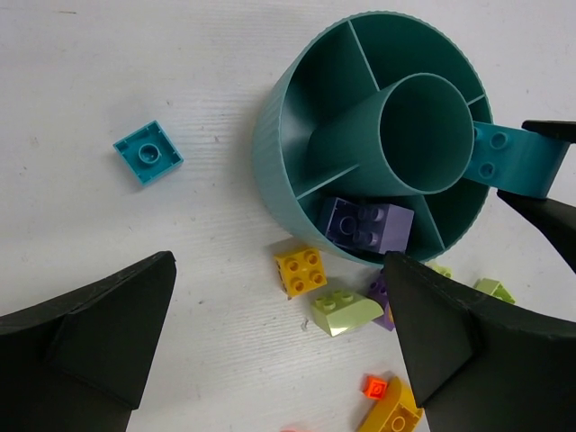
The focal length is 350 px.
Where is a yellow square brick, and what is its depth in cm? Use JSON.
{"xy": [301, 269], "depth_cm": 26.9}
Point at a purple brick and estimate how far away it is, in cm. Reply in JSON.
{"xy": [384, 225], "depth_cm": 21.7}
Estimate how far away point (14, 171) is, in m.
0.223
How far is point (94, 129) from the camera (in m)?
0.237
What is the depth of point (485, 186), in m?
0.223
